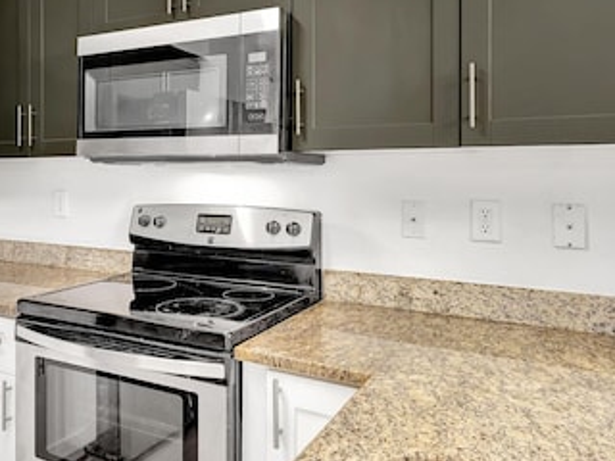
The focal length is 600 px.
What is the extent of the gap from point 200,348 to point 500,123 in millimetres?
921

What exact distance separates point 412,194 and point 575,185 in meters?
0.43

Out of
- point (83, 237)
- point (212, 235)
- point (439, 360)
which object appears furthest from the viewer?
point (83, 237)

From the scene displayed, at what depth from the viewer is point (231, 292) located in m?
2.03

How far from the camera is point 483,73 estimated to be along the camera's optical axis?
1.56 meters

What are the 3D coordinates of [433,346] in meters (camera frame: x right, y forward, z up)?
(0.29, 1.60, -0.28)

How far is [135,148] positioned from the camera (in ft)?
6.23

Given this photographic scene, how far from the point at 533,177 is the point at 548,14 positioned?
489 millimetres

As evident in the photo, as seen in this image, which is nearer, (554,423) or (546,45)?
(554,423)

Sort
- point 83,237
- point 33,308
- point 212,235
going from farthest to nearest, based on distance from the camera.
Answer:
1. point 83,237
2. point 212,235
3. point 33,308

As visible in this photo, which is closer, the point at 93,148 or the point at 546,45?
the point at 546,45

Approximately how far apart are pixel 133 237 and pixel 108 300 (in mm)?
446

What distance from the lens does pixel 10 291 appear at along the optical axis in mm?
2069

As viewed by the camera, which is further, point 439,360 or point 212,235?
point 212,235

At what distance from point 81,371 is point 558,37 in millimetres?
1519

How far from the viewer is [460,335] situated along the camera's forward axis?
5.65 feet

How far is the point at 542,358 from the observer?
5.09ft

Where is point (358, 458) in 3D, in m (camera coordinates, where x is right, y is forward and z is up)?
(0.06, 0.94, -0.33)

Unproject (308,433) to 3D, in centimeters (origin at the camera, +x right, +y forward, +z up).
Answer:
(-1, 148, -47)

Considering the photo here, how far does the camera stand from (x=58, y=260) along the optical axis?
8.35 ft

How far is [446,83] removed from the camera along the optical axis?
62.8 inches

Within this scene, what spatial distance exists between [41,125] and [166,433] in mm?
1268

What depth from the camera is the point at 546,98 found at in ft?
4.97
